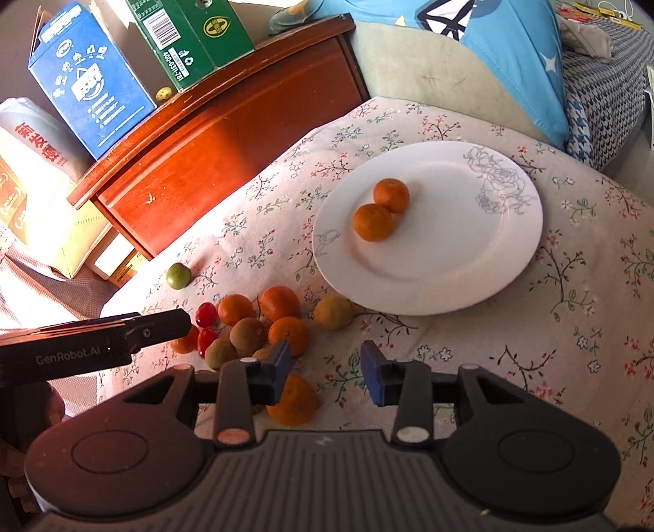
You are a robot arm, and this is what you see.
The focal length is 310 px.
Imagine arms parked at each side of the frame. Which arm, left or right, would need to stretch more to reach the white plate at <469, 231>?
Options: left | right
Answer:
left
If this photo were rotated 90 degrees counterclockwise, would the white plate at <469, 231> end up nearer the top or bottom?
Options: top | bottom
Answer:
top
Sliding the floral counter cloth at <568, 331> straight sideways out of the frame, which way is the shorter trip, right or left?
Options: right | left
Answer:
right
